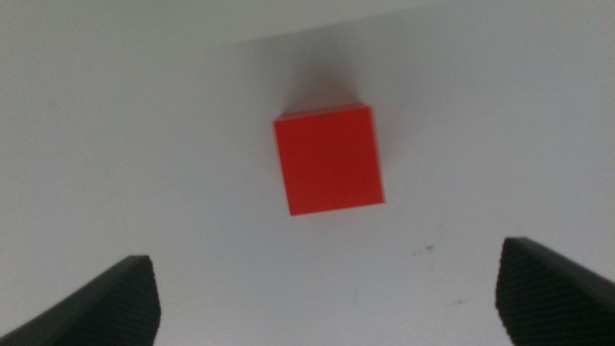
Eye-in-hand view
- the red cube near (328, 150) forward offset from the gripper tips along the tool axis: 0.100m
